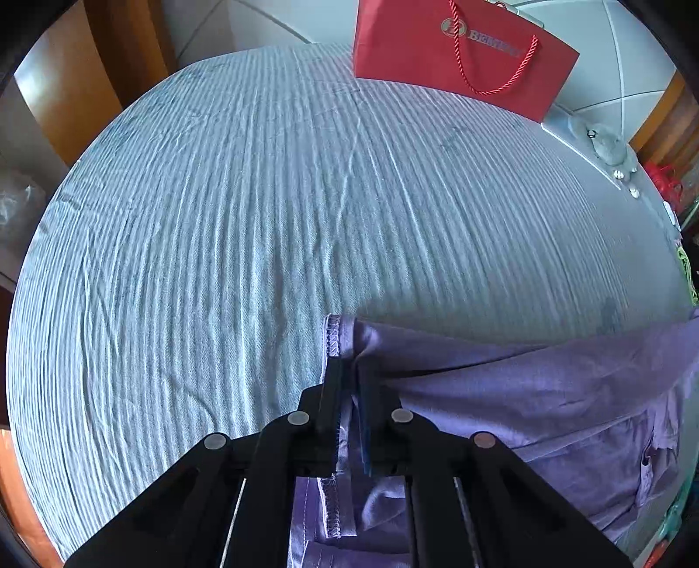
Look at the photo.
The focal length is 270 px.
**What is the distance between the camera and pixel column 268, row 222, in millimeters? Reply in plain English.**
The z-distance from the camera to pixel column 268, row 222 is 158mm.

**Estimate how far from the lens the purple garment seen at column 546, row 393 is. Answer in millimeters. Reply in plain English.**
Relative to the camera, the purple garment seen at column 546, row 393 sits at a depth of 125mm.

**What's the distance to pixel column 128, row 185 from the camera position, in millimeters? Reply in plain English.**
The image puts pixel column 128, row 185 at a depth of 168mm.

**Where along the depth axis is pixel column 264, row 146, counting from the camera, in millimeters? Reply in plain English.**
The z-distance from the camera to pixel column 264, row 146 is 183mm.

